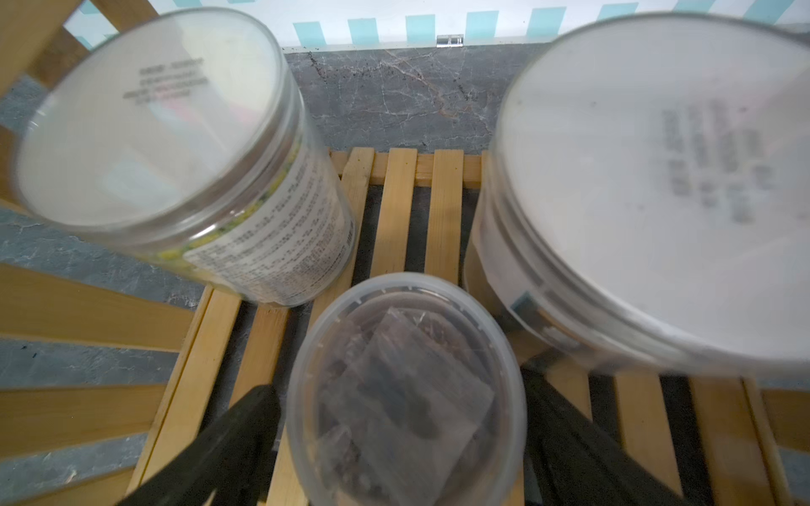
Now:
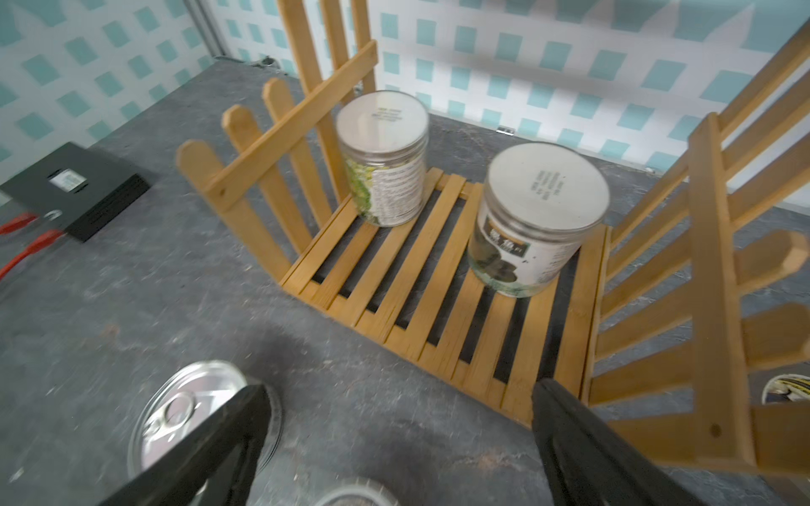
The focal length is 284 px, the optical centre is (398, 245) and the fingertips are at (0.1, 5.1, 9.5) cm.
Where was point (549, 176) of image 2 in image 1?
[693, 121]
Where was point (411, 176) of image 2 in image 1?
[300, 215]
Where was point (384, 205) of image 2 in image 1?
[272, 286]
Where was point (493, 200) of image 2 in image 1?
[539, 252]
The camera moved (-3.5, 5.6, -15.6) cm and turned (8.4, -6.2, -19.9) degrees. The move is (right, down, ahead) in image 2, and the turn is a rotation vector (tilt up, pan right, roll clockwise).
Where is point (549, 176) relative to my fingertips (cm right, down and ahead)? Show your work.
In image 1: (693, 121)
Lens distortion: small
Without the rotation = (693, 121) rotated by (-8.4, 6.2, 19.9) degrees = (776, 276)
Shift in x = 776 - 549 = 227 px
Pixels from centre = 776 - 398 = 378 px
Depth = (focal length * move right - pixels from centre * move ahead) / shift = (284 * (-3.5) - 378 * (-15.6)) / 227 = (-994 - (-5896.8)) / 227 = 4902.8 / 227 = 21.6 cm
Right of the camera ~ 11.5 cm
Down from the camera ~ -4.9 cm
Offset = (right, down, depth) - fingertips = (11.5, -4.9, 21.6) - (0.1, 5.1, 9.5) = (11.4, -10.0, 12.1) cm
Between the fingers? no
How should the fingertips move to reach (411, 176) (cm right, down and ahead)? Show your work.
In image 1: (300, 215)
Lens distortion: small
Without the rotation = (300, 215) rotated by (-8.4, 6.2, 19.9) degrees = (342, 231)
Shift in x = 342 - 411 = -69 px
Pixels from centre = 342 - 398 = -56 px
Depth = (focal length * move right - pixels from centre * move ahead) / shift = (284 * (-3.5) - (-56) * (-15.6)) / (-69) = (-994 - 873.6) / (-69) = -1867.6 / (-69) = 27.1 cm
Right of the camera ~ 1.2 cm
Down from the camera ~ -6.1 cm
Offset = (right, down, depth) - fingertips = (1.2, -6.1, 27.1) - (0.1, 5.1, 9.5) = (1.1, -11.2, 17.6) cm
Between the fingers? no
